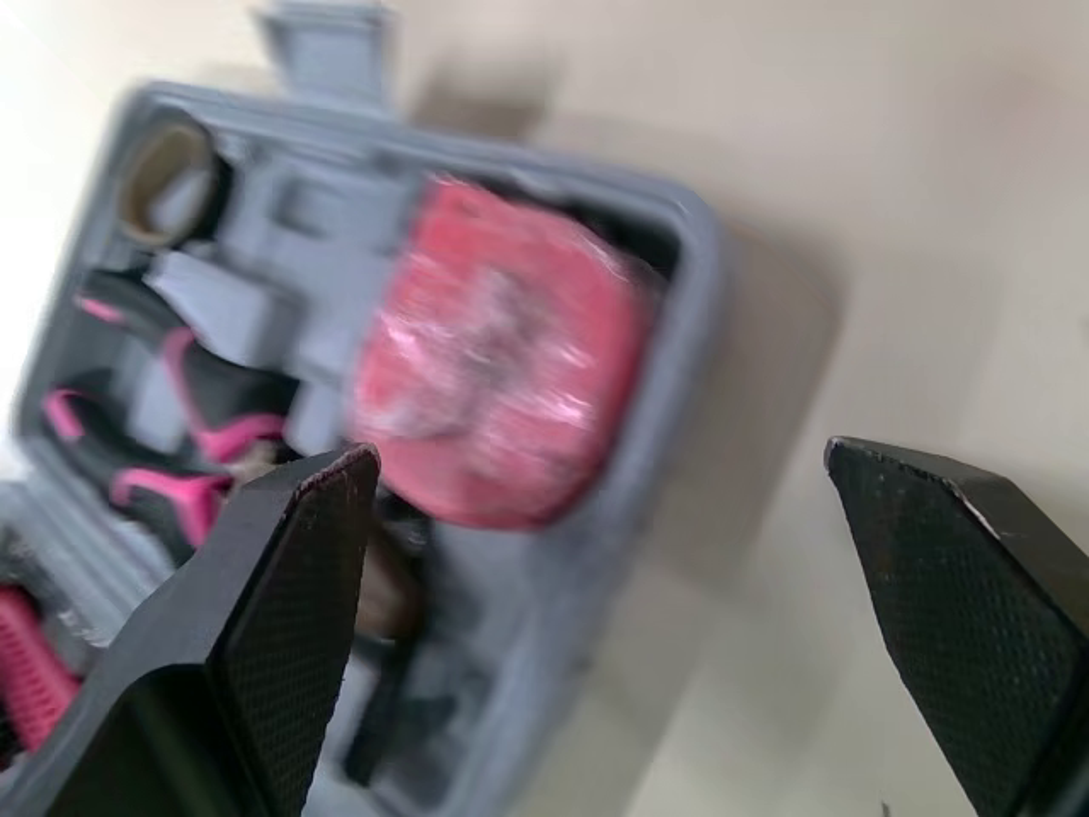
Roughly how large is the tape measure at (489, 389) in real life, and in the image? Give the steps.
Physical size: about 5.7 cm
Endpoints: (437, 518), (561, 214)
Apparent size = sqrt((561 - 437)^2 + (518 - 214)^2) = 328 px
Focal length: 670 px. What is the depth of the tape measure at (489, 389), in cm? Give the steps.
Depth = focal length * physical size / apparent size = 670 * 5.7 / 328 = 11.6 cm
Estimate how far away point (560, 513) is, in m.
0.105
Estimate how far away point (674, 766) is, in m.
0.105
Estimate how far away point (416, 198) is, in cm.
14.0
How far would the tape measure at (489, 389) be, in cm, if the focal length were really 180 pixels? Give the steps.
Depth = focal length * physical size / apparent size = 180 * 5.7 / 328 = 3.1 cm
